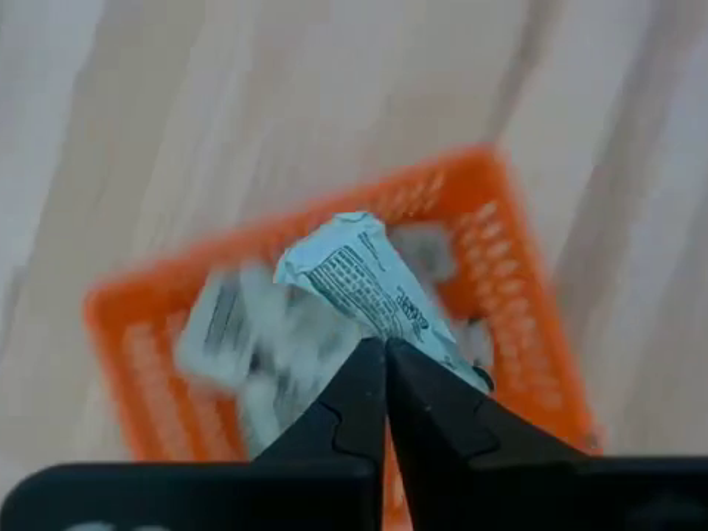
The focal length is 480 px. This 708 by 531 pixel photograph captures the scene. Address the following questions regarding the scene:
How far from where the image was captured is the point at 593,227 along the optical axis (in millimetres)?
207

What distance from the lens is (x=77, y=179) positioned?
21.8 centimetres

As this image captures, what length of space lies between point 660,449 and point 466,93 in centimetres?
17.4

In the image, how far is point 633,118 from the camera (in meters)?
0.206

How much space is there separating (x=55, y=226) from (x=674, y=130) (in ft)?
0.915

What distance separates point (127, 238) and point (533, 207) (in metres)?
0.183

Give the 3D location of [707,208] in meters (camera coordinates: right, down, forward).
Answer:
(0.148, -0.024, 0.205)

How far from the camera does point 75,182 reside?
0.716ft

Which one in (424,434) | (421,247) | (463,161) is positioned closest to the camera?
(424,434)

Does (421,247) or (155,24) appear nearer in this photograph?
(421,247)

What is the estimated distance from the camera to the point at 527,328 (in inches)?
6.47

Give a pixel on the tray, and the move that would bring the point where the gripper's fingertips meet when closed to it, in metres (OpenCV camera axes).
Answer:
(531, 297), offset (0.052, -0.010, 0.047)

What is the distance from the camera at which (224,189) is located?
0.705 ft

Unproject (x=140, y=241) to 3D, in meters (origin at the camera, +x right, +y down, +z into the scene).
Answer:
(-0.099, -0.011, 0.217)

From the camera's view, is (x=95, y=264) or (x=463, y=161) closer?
(x=463, y=161)

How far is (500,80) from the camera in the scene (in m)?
0.208

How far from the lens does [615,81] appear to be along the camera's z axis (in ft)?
0.676

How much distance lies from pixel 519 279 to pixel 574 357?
7.2cm
